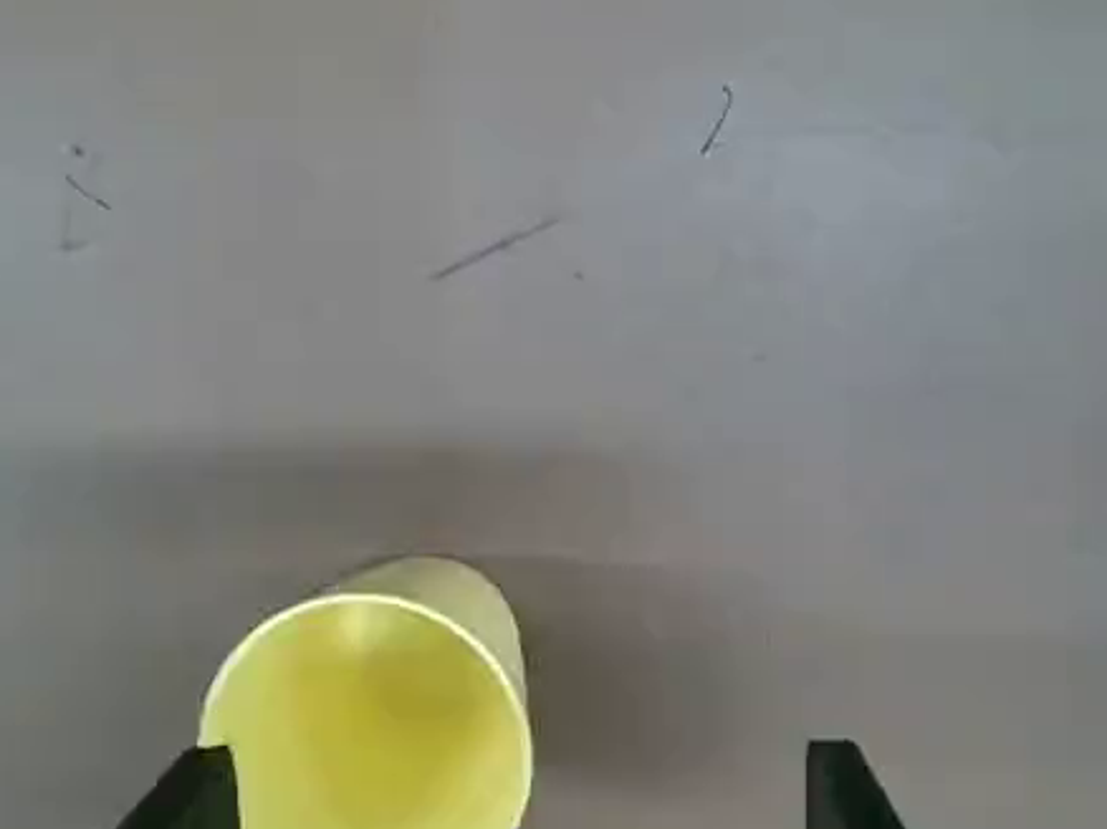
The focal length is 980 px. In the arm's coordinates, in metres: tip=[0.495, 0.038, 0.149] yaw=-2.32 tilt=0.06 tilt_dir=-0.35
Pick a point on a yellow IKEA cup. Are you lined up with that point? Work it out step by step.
Yellow IKEA cup: at (365, 706)
Going straight down, the gripper lands at: (570, 557)
Offset right in the image: about -0.060 m
Offset up in the image: about -0.041 m
Image right, in the arm's axes = (cos(yaw), sin(yaw)) = (cos(-2.32), sin(-2.32)) = (-0.681, -0.732)
Image up, in the arm's axes = (-sin(yaw), cos(yaw)) = (0.732, -0.681)
Move = offset right * image right + offset up * image up = -0.060 * (-0.681, -0.732) + (-0.041) * (0.732, -0.681) = (0.011, 0.072) m
Target = tip + move = (0.495, 0.038) + (0.011, 0.072) = (0.506, 0.110) m
Distance to move = sqrt(0.011^2 + 0.072^2) = 0.073 m
Lined up (within 0.02 m)? 0.073 >= 0.02, so no
